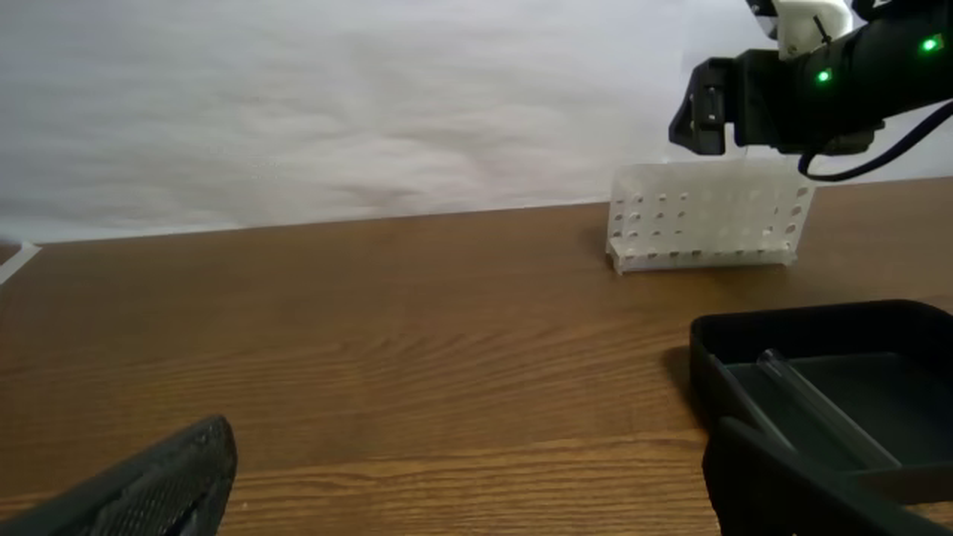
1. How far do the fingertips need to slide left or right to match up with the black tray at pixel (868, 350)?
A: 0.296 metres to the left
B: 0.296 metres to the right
B
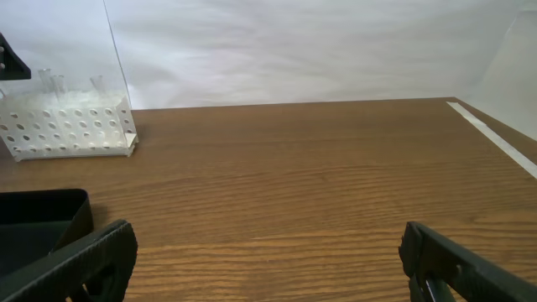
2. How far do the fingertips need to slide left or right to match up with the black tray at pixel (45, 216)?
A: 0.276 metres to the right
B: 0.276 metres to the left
B
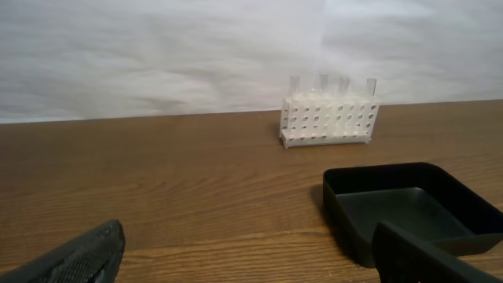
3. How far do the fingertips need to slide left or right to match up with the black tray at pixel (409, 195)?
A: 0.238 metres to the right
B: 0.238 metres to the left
A
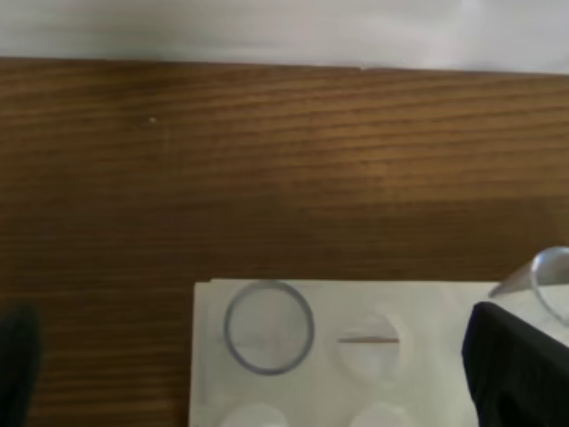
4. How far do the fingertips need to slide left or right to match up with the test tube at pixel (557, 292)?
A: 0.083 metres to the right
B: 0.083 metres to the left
A
